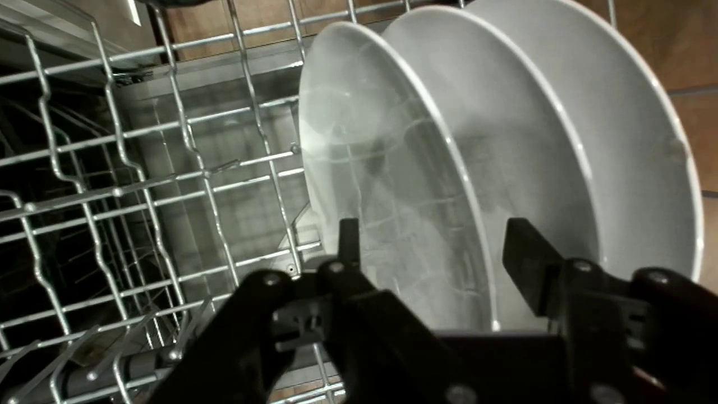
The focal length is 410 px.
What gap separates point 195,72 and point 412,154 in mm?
600

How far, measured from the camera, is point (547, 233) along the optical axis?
0.159 meters

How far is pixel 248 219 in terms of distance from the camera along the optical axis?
28.34 inches

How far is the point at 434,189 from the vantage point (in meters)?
0.146

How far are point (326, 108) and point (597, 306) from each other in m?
0.171

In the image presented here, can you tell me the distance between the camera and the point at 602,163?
160 millimetres

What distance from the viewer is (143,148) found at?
669 millimetres

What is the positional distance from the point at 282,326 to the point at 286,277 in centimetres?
1.4

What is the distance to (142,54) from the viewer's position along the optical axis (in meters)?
0.279

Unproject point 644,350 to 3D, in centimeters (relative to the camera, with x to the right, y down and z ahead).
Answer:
(8.0, 4.2, 11.7)

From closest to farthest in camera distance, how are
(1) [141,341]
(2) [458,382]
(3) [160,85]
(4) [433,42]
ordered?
(2) [458,382]
(4) [433,42]
(1) [141,341]
(3) [160,85]

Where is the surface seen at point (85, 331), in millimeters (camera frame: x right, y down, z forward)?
(-196, 92, 293)

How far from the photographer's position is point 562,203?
14.6cm

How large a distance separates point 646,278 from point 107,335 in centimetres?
34.1

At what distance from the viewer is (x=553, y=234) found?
0.510 ft

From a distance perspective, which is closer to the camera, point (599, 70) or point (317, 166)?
point (599, 70)

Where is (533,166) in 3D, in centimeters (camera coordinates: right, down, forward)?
(6.5, -1.4, 15.6)

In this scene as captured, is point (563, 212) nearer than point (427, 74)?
Yes

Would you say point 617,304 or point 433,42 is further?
point 433,42

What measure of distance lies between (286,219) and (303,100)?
9.3 cm

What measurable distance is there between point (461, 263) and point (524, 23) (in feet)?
0.351

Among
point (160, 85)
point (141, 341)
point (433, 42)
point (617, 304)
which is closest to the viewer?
point (617, 304)

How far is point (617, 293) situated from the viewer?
0.394 ft
